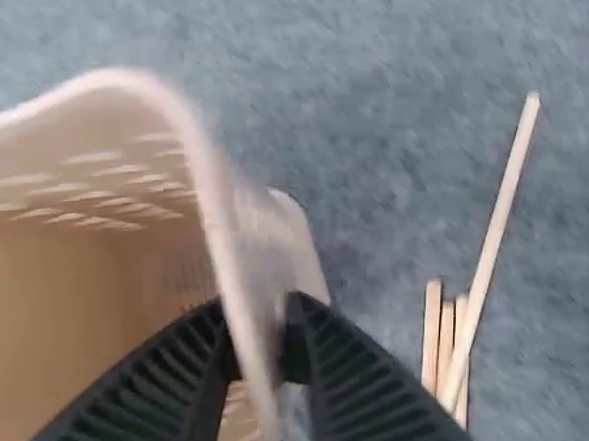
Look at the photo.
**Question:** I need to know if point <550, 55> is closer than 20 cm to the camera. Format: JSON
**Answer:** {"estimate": false}

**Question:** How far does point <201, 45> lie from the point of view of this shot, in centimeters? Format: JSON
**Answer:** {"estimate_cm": 29.2}

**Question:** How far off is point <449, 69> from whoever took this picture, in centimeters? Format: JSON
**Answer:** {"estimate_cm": 25.9}

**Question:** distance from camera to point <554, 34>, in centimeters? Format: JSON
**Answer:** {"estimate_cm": 25.1}

